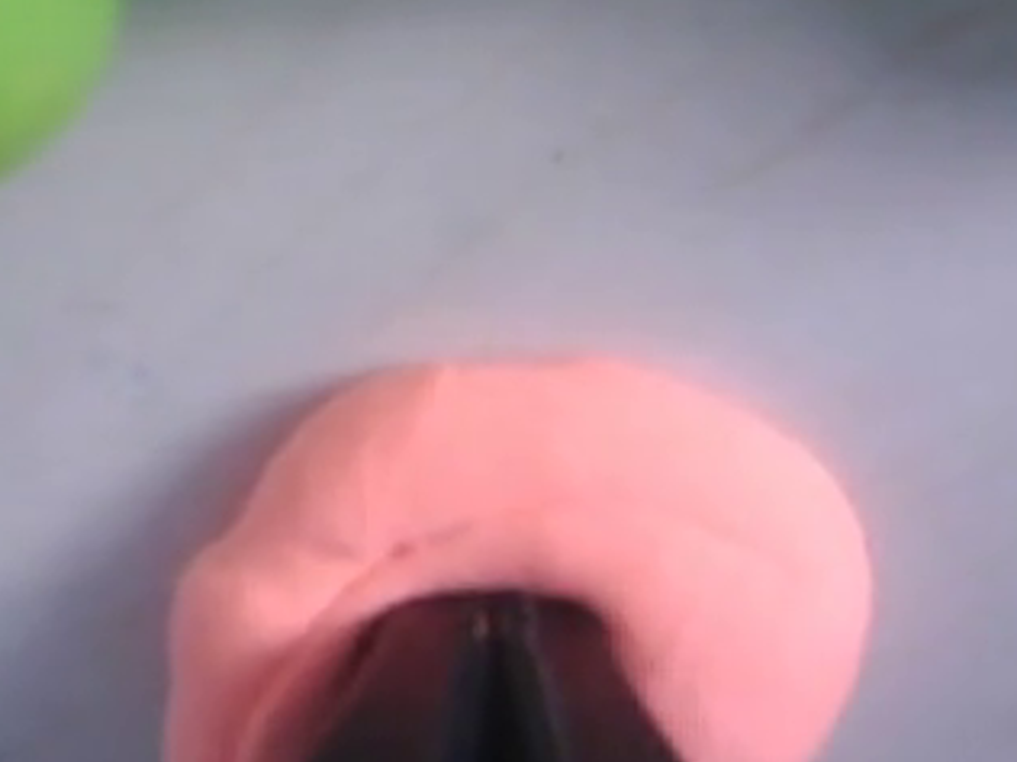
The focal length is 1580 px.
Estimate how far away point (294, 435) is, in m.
0.103
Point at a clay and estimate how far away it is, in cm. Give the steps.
Position in the image: (709, 548)
Edges: (171, 603), (872, 585)
Apparent span = √((872 - 171)² + (603 - 585)²) = 701 px
Physical span ≈ 4.7 cm
Depth = focal length × physical span / apparent span = 1580 × 4.7 / 701 = 10.6 cm
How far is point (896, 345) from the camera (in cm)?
10.3
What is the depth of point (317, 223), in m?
0.099
